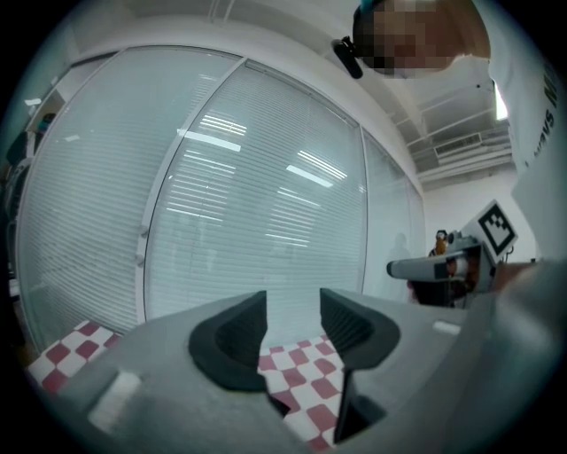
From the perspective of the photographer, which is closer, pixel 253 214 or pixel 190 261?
pixel 190 261

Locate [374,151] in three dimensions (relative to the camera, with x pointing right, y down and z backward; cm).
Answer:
(92.9, -79.7, -115.4)

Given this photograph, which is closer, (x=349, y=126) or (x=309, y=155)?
(x=309, y=155)

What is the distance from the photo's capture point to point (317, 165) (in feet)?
2.329

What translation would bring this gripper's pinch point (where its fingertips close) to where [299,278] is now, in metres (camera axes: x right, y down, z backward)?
(0.051, 0.188, -0.480)

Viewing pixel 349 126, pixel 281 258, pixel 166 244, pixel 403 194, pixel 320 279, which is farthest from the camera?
pixel 403 194

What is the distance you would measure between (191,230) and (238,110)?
600 millimetres

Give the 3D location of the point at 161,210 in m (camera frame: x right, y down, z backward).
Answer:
(-0.428, -0.055, -0.360)

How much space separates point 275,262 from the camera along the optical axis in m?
0.543

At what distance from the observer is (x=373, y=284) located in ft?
3.066

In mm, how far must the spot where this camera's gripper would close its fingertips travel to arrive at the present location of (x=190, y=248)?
446

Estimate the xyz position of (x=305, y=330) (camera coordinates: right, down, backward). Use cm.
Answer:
(9.6, 53.1, -57.9)

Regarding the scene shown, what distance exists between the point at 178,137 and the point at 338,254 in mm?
950

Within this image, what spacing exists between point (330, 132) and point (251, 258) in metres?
0.962

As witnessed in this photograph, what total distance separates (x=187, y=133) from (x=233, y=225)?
434 mm

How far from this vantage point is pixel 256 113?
21.95 inches

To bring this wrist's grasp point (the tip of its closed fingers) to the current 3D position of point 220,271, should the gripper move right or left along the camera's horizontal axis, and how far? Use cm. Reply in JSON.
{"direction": "left", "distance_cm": 24.7}

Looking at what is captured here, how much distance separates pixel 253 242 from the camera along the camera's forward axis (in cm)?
51.0

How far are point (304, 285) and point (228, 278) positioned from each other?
1.133ft

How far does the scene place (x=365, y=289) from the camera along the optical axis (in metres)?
0.866

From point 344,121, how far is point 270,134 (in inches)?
32.80

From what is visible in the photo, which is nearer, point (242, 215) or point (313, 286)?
point (242, 215)

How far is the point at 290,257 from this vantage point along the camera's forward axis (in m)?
0.578

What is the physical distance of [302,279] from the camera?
1.961 feet

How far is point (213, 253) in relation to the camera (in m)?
0.437

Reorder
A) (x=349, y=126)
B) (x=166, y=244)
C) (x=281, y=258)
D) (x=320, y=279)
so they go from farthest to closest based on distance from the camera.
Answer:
(x=349, y=126) → (x=320, y=279) → (x=281, y=258) → (x=166, y=244)

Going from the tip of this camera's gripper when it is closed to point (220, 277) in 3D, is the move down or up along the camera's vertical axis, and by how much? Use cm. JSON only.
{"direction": "down", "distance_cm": 13.3}
